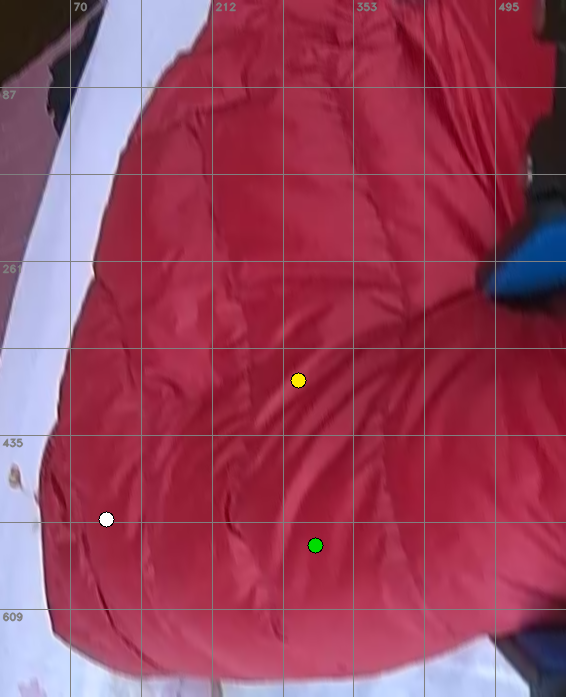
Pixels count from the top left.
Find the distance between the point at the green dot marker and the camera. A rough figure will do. 15 cm.
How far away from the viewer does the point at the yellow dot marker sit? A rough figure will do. 17 cm.
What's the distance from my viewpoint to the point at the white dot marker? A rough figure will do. 21 cm.
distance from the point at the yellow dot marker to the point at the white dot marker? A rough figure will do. 8 cm.
